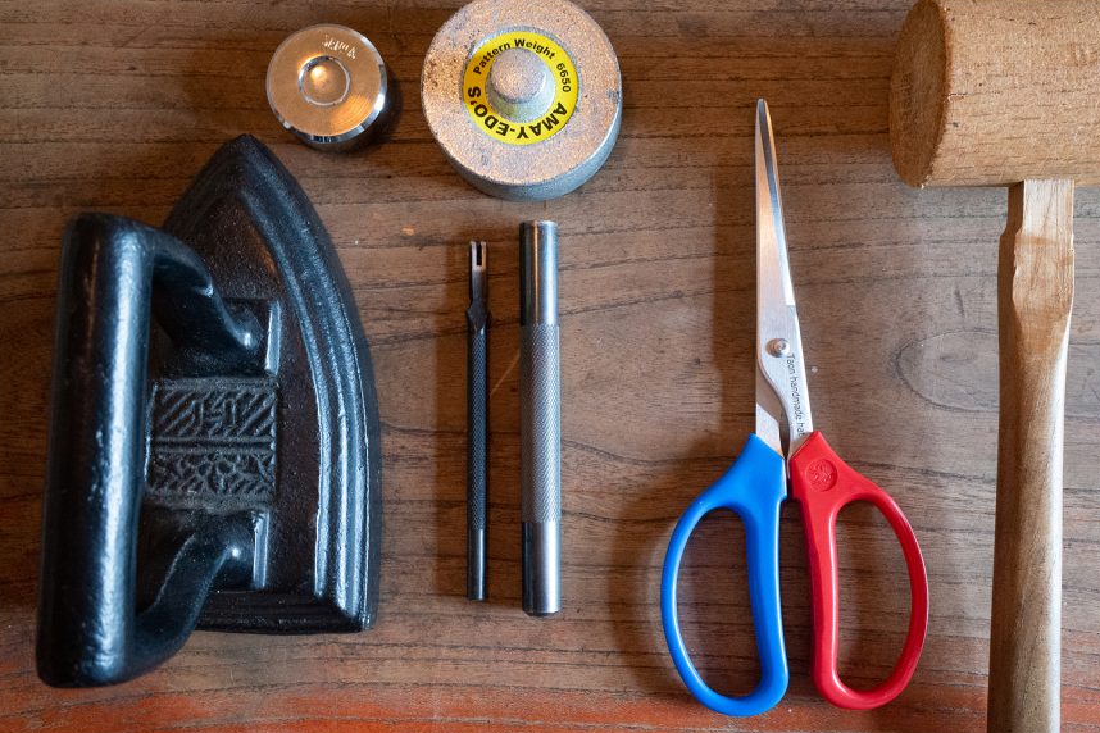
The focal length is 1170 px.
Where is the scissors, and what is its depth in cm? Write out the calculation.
Location: (776, 483)
Edge pixels: (760, 100), (786, 688)
Span in pixels = sqrt((786 - 760)**2 + (688 - 100)**2) = 589 px
Real span ~ 17.5 cm
Distance from the camera = focal length * real span / span in pixels = 1170 * 17.5 / 589 = 34.8 cm
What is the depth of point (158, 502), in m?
0.342
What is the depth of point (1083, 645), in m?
0.356
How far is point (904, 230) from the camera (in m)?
0.366
